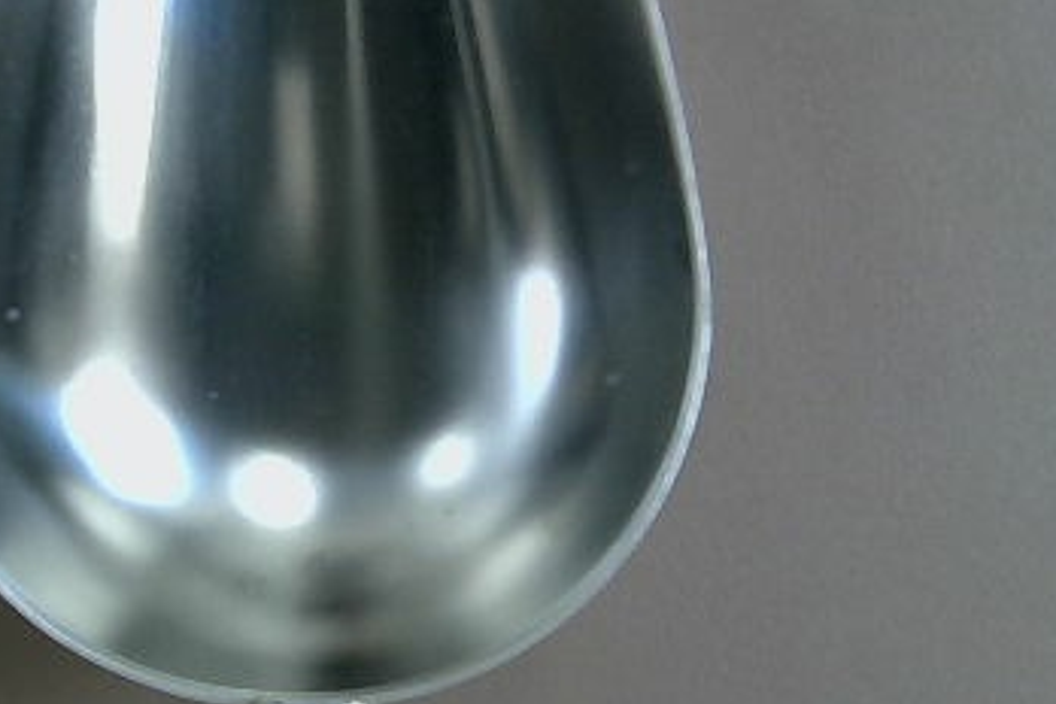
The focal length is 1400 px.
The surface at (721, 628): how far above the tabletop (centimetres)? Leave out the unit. 0
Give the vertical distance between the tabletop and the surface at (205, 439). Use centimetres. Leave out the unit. 2
